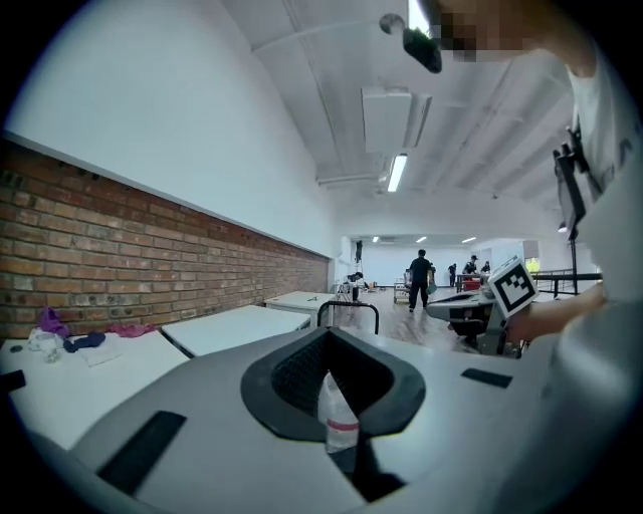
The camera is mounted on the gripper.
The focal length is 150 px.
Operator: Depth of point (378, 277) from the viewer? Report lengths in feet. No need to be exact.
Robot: 19 ft
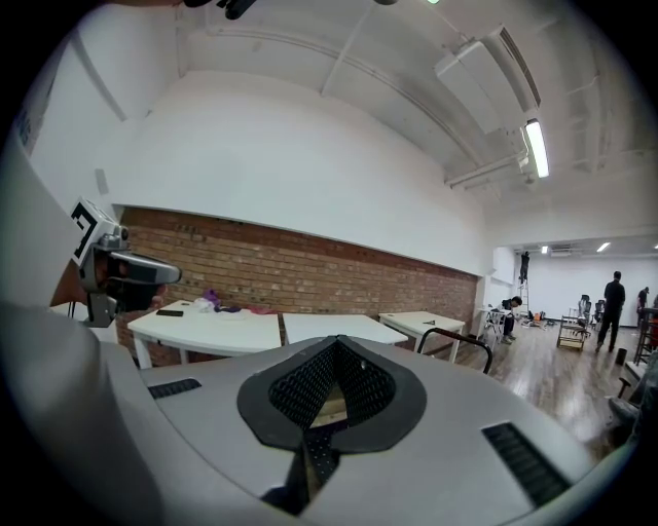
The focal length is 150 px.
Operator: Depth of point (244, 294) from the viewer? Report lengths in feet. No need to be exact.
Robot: 4 ft
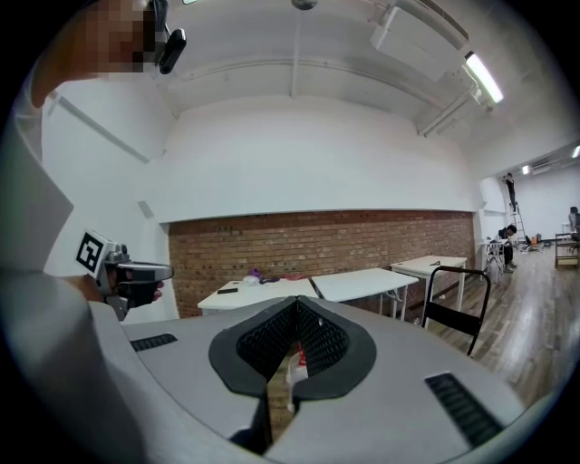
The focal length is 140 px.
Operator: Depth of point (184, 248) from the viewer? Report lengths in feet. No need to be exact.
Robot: 4 ft
